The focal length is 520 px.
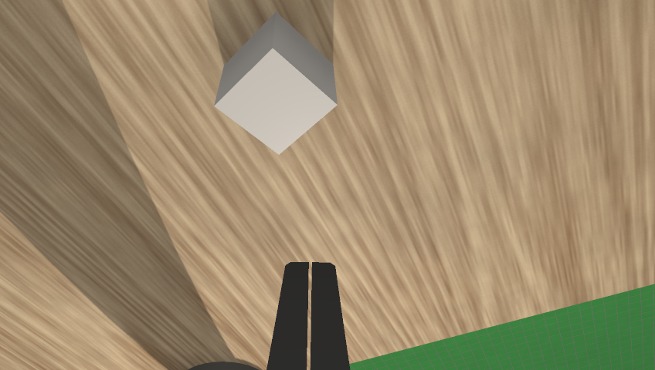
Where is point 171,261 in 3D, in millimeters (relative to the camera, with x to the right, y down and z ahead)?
(-113, 56, 375)

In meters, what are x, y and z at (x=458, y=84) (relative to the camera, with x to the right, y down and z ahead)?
(0.074, -0.057, 0.289)

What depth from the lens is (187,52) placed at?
10.66 inches

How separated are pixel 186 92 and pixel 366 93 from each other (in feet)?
0.329

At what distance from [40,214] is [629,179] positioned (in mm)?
389

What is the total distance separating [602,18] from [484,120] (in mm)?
79

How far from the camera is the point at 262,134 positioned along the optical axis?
0.256m

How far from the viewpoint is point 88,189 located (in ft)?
1.075

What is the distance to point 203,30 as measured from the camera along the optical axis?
0.864 feet

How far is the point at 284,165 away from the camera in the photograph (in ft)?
1.055

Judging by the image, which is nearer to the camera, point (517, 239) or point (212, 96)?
point (212, 96)

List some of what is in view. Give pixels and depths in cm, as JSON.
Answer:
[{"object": "block", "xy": [276, 85], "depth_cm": 23.9}]

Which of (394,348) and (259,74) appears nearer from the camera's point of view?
(259,74)

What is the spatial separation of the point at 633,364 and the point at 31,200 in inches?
79.07

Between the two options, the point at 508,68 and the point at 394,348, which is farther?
the point at 394,348

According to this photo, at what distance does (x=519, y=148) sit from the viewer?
32.0 centimetres

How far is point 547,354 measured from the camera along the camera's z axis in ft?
5.632

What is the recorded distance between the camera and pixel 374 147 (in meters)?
0.315
